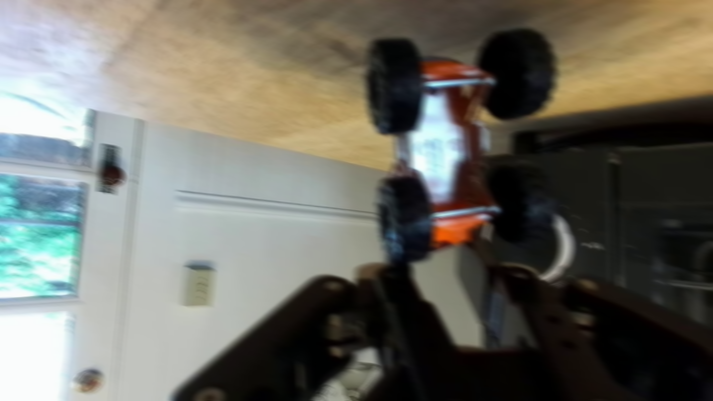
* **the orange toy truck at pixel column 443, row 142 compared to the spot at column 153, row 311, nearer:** orange toy truck at pixel column 443, row 142
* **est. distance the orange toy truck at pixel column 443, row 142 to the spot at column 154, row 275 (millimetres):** 1213
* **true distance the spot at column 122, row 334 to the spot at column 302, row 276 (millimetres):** 572
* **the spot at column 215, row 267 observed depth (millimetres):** 1263
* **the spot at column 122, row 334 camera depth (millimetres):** 1107
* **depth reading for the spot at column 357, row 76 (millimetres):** 184
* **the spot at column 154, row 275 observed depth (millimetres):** 1154
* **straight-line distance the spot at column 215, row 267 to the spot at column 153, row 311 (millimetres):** 206
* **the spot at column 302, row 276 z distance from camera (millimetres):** 1460
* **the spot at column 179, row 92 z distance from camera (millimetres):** 220
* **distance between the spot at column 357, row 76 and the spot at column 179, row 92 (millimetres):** 103
